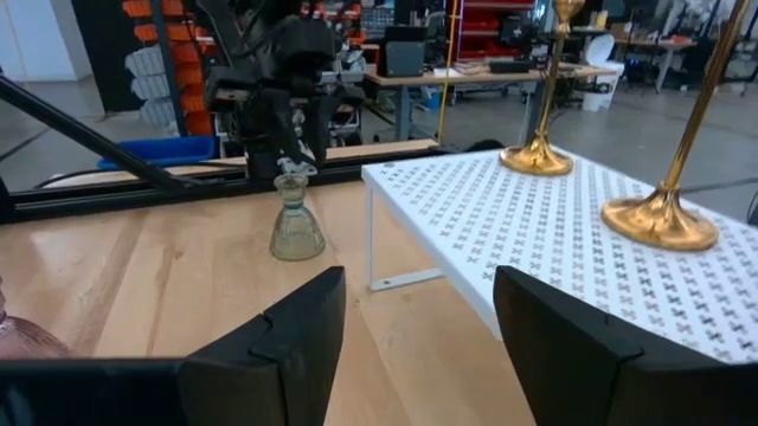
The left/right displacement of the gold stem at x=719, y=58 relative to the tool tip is 7 inches right.
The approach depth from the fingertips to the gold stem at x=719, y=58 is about 5 inches.
